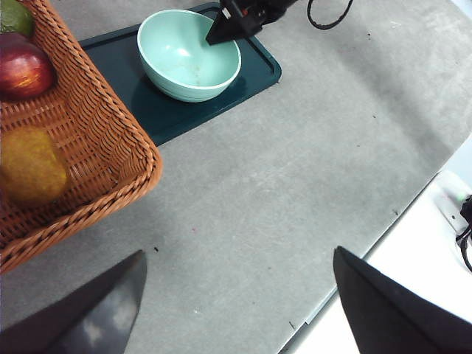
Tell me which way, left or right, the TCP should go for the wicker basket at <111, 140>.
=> Left.
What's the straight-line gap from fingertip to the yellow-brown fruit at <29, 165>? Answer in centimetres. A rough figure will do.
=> Approximately 24 cm.
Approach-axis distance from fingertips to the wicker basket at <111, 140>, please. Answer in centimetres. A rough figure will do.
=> Approximately 22 cm.
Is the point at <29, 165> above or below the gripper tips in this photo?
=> Above.
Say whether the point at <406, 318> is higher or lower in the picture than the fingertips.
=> Lower.
